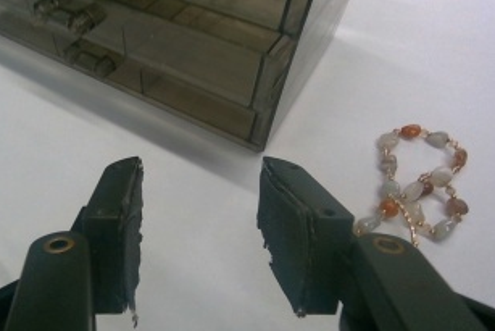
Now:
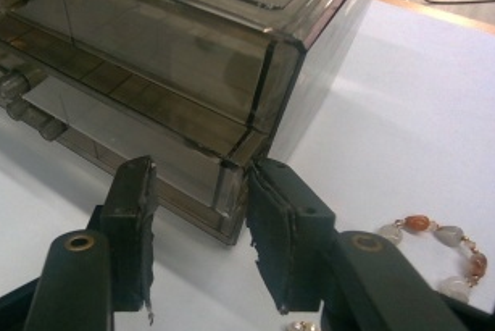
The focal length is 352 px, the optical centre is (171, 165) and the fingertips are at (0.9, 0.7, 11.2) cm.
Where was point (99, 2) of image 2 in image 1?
out of view
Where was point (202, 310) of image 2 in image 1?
[237, 207]
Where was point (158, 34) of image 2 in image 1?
out of view
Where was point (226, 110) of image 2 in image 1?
[263, 19]
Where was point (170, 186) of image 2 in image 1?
[212, 94]
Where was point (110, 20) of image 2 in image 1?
out of view
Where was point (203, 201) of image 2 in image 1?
[243, 99]
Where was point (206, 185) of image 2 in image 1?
[247, 81]
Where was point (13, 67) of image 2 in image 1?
[80, 8]
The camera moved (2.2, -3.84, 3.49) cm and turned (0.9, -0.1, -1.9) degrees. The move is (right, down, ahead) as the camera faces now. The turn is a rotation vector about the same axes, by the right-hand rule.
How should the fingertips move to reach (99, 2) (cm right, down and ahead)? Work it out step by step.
Same point in image 1: out of view, so can't triangulate
Depth ≈ 10.8 cm
Right of the camera = (x − centre x) × depth / focal length = (99 − 171) × 10.8 / 352 = -2.2 cm
Down from the camera = (y − centre y) × depth / focal length = (2 − 165) × 10.8 / 352 = -5.0 cm
Offset = (right, down, depth) − fingertips = (-2.2, -5.0, 10.8) − (0.9, 0.7, 11.2) = (-3.1, -5.7, -0.4) cm
Between the fingers? no
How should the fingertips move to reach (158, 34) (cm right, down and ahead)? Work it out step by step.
Same point in image 1: out of view, so can't triangulate
Depth ≈ 10.3 cm
Right of the camera = (x − centre x) × depth / focal length = (158 − 171) × 10.3 / 352 = -0.4 cm
Down from the camera = (y − centre y) × depth / focal length = (34 − 165) × 10.3 / 352 = -3.8 cm
Offset = (right, down, depth) − fingertips = (-0.4, -3.8, 10.3) − (0.9, 0.7, 11.2) = (-1.3, -4.5, -0.9) cm
Between the fingers? no
